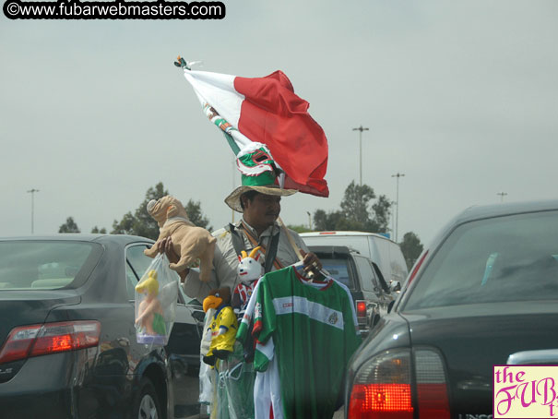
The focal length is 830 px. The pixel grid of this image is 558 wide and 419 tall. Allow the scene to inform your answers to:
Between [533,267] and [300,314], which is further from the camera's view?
[300,314]

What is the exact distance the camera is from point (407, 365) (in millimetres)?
2672

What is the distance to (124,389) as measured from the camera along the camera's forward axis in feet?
16.9

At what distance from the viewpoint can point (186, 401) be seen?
20.9 ft

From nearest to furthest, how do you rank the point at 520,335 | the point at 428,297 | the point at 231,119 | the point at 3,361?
the point at 520,335
the point at 428,297
the point at 3,361
the point at 231,119

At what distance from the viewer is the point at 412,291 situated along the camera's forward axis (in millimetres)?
3227

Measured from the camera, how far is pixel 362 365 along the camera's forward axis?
2772mm

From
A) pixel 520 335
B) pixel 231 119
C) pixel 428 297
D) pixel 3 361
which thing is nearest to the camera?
pixel 520 335

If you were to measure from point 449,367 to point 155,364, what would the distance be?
3.48m

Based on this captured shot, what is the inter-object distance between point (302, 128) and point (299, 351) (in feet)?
6.89

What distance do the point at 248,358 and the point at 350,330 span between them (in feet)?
2.05

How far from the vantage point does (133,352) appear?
5.37 m

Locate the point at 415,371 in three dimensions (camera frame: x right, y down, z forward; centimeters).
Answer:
(44, 52, 265)

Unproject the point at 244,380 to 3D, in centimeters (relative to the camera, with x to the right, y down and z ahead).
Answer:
(-20, 98, 476)

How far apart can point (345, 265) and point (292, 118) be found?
5052mm

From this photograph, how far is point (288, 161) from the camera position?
5.91 meters

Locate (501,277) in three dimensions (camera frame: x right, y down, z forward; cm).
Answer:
(82, 25, 307)

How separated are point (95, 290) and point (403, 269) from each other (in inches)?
878

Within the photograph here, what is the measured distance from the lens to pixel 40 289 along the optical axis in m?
4.94

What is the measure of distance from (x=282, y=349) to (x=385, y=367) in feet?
6.37

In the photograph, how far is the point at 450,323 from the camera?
2.71 meters

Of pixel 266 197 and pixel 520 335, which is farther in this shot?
pixel 266 197

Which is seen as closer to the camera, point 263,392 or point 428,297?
point 428,297
